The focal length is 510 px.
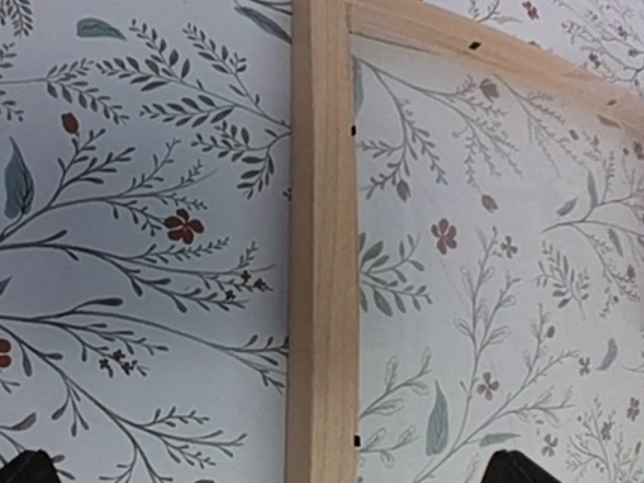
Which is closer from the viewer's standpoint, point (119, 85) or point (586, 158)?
point (119, 85)

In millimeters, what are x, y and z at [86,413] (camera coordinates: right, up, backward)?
(-85, -64, -167)

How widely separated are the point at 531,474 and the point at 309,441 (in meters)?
0.107

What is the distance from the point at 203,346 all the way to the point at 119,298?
37mm

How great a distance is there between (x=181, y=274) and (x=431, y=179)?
13.3 centimetres

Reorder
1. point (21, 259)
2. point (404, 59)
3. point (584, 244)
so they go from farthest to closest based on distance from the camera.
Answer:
1. point (584, 244)
2. point (404, 59)
3. point (21, 259)

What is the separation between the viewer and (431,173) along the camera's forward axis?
25.6 cm

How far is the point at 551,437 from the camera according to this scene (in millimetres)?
258

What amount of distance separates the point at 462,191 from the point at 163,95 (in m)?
0.157

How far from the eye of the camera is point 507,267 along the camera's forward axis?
266 mm

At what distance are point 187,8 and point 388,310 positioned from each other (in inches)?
6.67

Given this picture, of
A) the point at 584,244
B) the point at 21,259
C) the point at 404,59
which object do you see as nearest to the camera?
the point at 21,259

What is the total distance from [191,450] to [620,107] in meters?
0.343

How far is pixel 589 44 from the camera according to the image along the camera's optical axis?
1.196 ft

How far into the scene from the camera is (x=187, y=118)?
0.208m

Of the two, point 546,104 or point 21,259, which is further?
point 546,104

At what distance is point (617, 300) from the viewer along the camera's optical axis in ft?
1.004

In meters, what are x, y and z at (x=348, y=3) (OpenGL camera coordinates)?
(0.014, 0.113, -0.228)

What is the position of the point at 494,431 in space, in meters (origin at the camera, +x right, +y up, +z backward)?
(0.089, -0.096, -0.241)

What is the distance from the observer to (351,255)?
197 mm

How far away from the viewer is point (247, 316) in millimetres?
201

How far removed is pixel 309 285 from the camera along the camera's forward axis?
0.625ft
